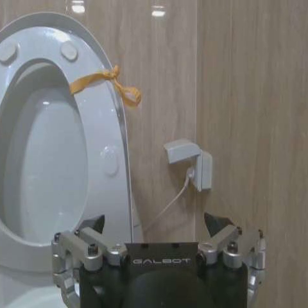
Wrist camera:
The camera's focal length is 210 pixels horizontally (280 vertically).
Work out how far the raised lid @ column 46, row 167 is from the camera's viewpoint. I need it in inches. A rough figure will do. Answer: Approx. 19 in.
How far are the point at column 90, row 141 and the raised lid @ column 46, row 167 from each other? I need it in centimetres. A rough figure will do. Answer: Approx. 14 cm.
